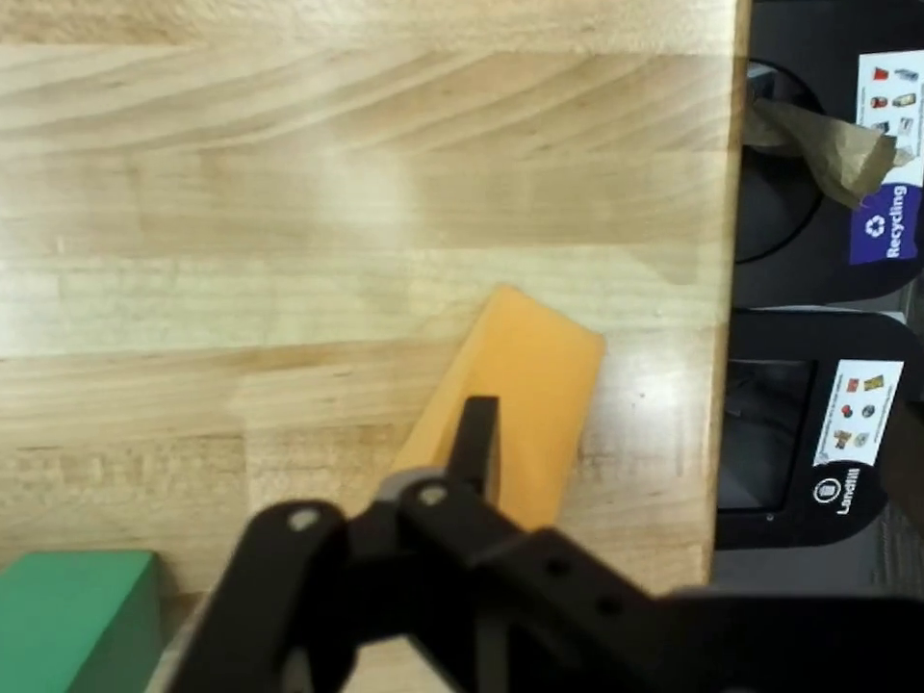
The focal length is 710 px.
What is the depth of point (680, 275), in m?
0.22
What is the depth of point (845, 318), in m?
0.76
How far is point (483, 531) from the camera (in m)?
0.10
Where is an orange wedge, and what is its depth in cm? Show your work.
Location: (535, 395)
Edge pixels: (443, 376), (581, 434)
Span in the image = √((581 − 443)² + (434 − 376)²) = 150 px
Actual span ≈ 4.2 cm
Depth = focal length × actual span ÷ span in the image = 710 × 4.2 ÷ 150 = 19.9 cm
